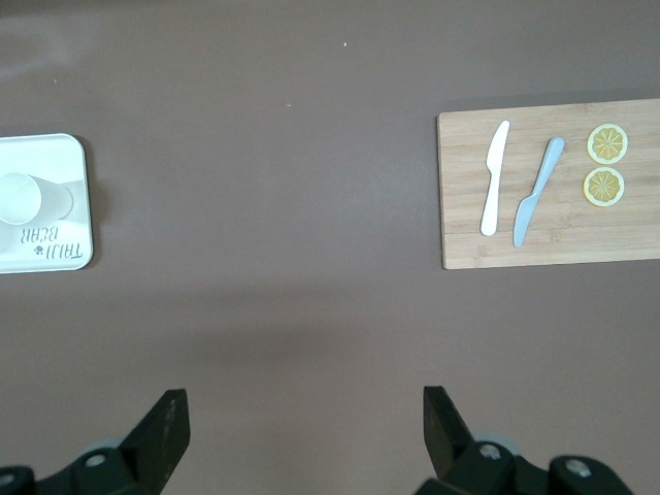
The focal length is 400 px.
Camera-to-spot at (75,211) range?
~64.7 cm.
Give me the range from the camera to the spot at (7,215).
~57.3 cm.
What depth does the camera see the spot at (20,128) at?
~64.9 cm.
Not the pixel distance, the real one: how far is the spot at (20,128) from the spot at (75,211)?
~16.6 cm.
